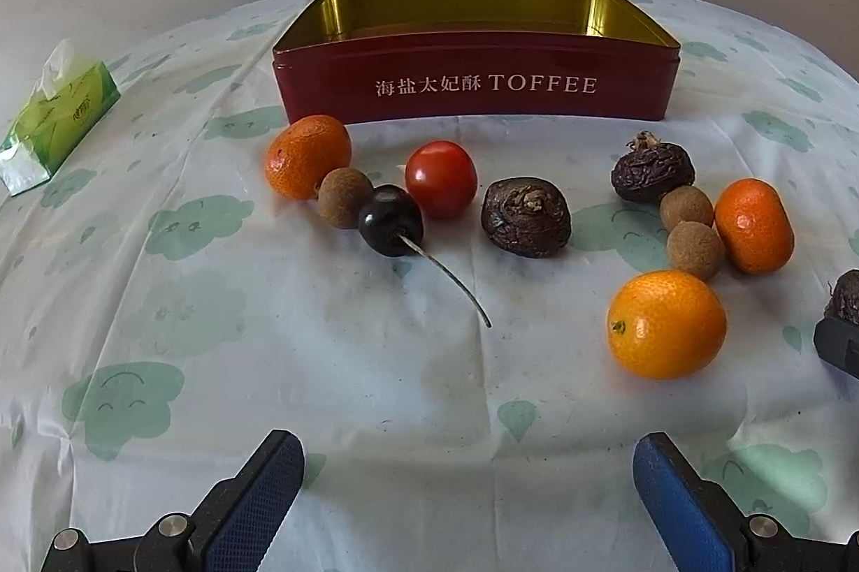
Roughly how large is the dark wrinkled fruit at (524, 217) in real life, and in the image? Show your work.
True size ≈ 3.4 cm
Edge pixels: (481, 217), (569, 217)
Size in pixels = 569 - 481 = 88 px
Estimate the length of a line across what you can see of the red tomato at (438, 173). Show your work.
True size ≈ 3.1 cm
Edge pixels: (419, 148), (465, 209)
Size in pixels = √((465 - 419)² + (209 - 148)²) = 76 px
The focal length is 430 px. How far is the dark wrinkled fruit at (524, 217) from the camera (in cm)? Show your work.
Distance = focal length × true size / size in pixels = 430 × 3.4 / 88 = 16.6 cm
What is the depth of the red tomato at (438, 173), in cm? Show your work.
Distance = focal length × true size / size in pixels = 430 × 3.1 / 76 = 17.5 cm
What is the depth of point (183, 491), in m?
0.112
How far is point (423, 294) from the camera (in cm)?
15.5
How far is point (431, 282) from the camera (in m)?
0.158
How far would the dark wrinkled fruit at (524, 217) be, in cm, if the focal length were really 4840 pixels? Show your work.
Distance = focal length × true size / size in pixels = 4840 × 3.4 / 88 = 187.0 cm
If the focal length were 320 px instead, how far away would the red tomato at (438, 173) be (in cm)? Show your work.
Distance = focal length × true size / size in pixels = 320 × 3.1 / 76 = 13.1 cm
